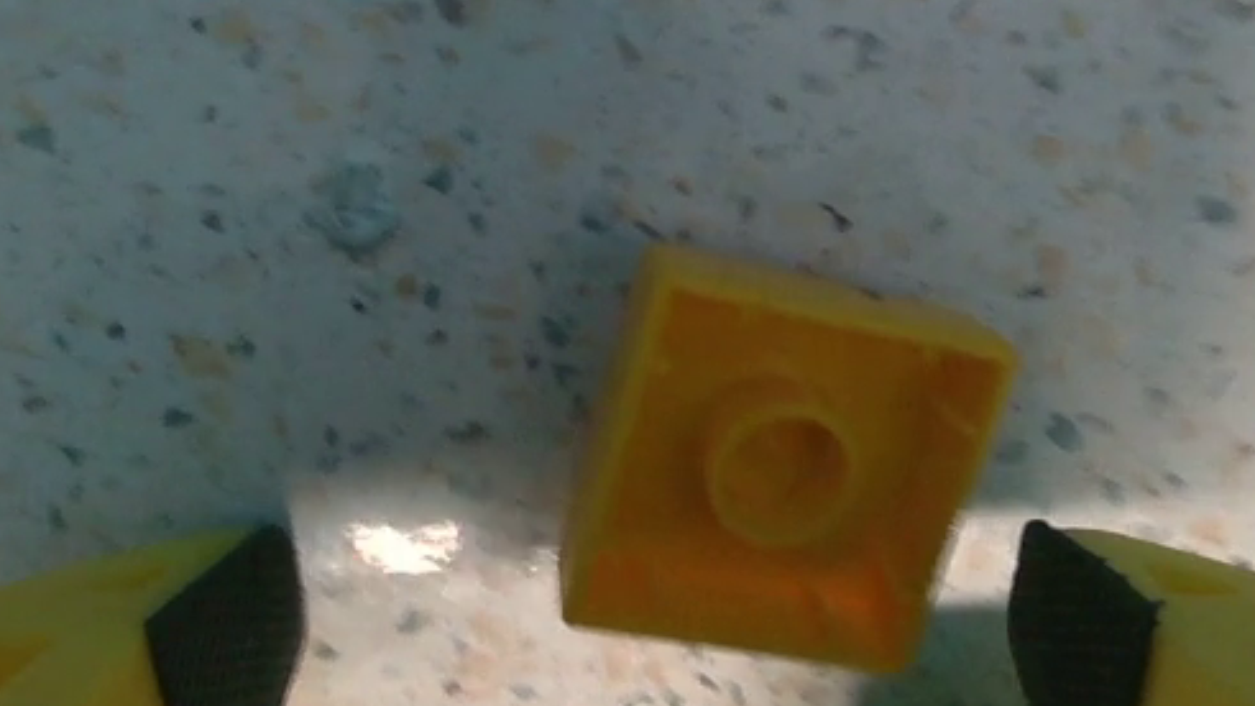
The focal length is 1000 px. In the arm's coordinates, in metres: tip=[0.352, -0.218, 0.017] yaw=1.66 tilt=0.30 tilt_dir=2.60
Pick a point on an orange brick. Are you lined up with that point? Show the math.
Orange brick: pixel (788, 456)
Spot straight below the gripper: (652, 576)
Error right in the image ≈ 0.010 m
Error up in the image ≈ 0.014 m
Image right, in the arm's axes = (cos(yaw), sin(yaw)) = (cos(1.66), sin(1.66)) = (-0.089, 0.996)
Image up, in the arm's axes = (-sin(yaw), cos(yaw)) = (-0.996, -0.089)
Move = error right · image right + error up · image up = 0.010 · (-0.089, 0.996) + 0.014 · (-0.996, -0.089) = (-0.015, 0.009) m
New position = tip + move = (0.352, -0.218) + (-0.015, 0.009) = (0.337, -0.209) m
Distance to move = √((-0.015)² + 0.009²) = 0.017 m
Lined up (within 0.02 m)? 0.017 < 0.02, so yes
